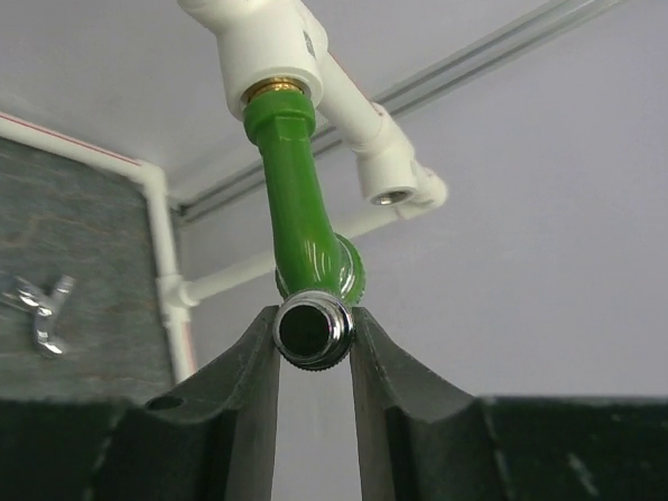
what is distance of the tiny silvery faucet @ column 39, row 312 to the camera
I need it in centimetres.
41.8
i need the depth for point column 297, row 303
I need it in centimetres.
11.9
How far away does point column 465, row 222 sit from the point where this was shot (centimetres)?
50.1
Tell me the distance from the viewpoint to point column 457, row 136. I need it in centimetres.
53.9
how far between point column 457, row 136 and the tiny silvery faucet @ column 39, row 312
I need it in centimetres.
49.9
